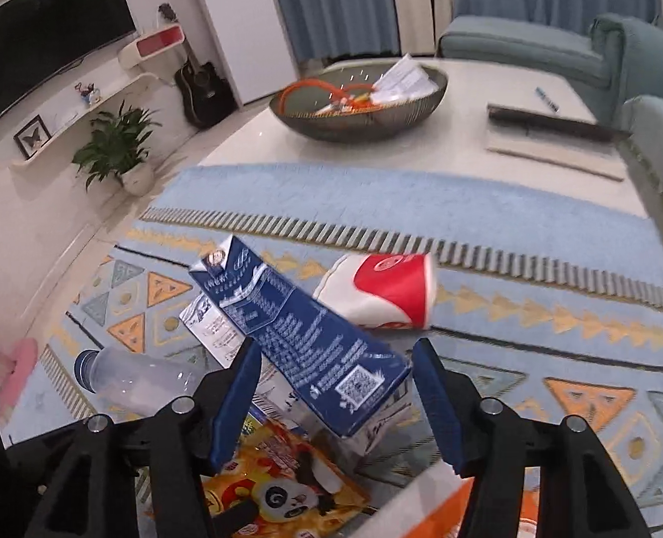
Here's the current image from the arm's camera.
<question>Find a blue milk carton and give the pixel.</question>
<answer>x=305, y=341</answer>
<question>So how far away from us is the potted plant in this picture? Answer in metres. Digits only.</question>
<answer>1.165</answer>
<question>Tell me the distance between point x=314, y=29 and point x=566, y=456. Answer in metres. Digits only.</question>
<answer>2.488</answer>
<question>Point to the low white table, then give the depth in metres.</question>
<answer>x=466, y=156, 0.339 m</answer>
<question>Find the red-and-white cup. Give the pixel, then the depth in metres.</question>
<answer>x=385, y=291, 0.187 m</answer>
